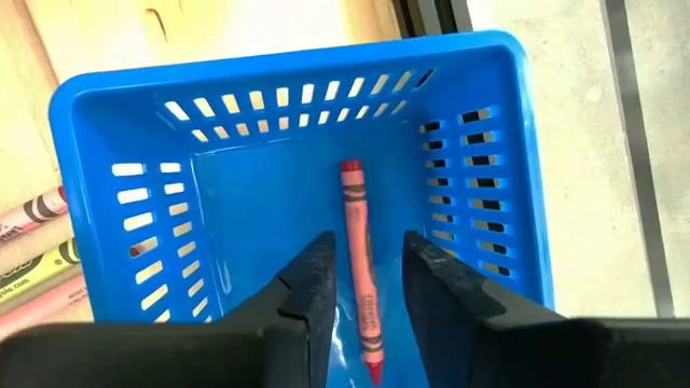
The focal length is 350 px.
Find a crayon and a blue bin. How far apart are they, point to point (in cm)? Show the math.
Crayon: pixel (46, 206), depth ≈ 11.8 cm
Blue bin: pixel (205, 144), depth ≈ 12.4 cm
Difference in the image plane ≈ 5.6 cm
Depth difference = 12.4 − 11.8 = 0.6 cm
Distance = √(difference in the image plane² + depth difference²) = √(5.6² + 0.6²) = 5.6 cm
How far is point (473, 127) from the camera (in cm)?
11.0
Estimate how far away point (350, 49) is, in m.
0.083
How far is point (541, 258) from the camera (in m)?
0.096
